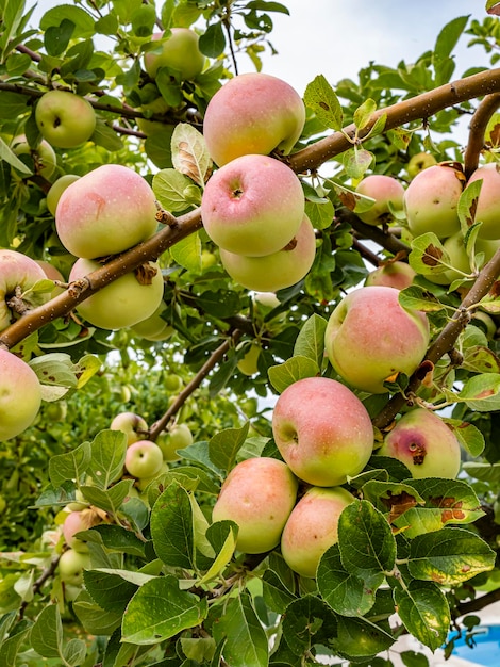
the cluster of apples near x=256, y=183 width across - 74 mm
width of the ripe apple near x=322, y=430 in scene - 71 mm
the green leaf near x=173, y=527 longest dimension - 58 mm
